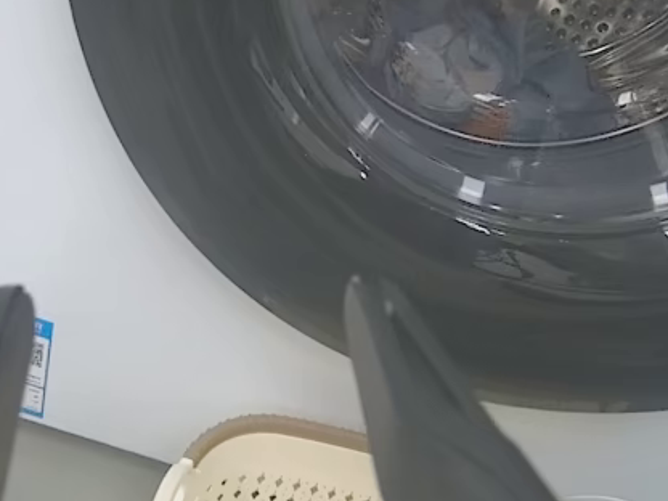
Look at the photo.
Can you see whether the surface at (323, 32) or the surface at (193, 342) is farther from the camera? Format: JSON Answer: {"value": "surface at (193, 342)"}
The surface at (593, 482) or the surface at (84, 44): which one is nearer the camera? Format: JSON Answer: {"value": "surface at (84, 44)"}
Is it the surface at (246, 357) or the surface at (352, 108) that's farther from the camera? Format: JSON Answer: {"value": "surface at (246, 357)"}
